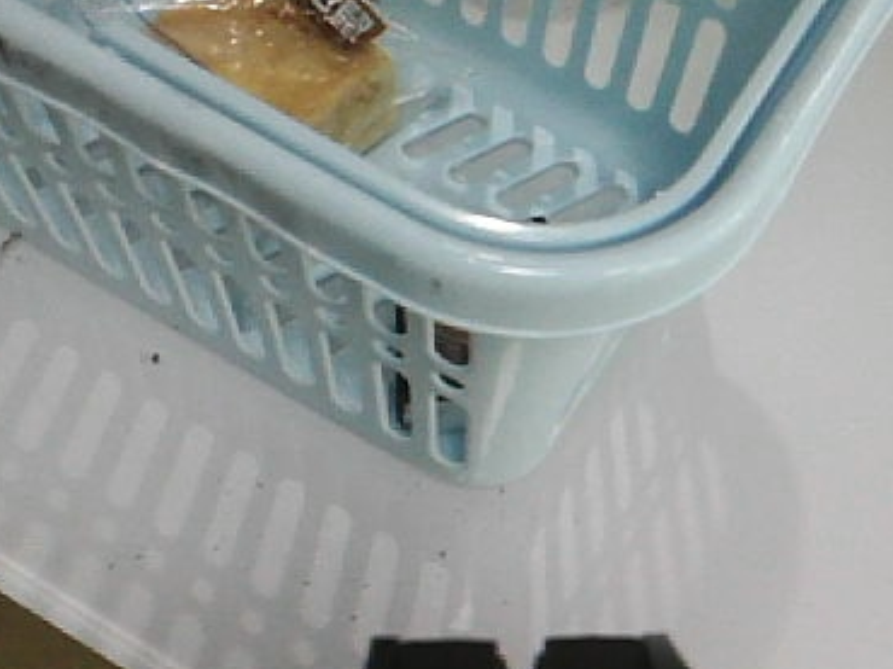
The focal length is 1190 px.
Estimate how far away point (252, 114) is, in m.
0.248
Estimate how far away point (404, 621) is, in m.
0.391
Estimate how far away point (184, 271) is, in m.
0.385
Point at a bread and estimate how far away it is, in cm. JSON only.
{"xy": [252, 37], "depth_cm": 42.5}
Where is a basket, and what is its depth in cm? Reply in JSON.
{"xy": [628, 61], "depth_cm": 44.7}
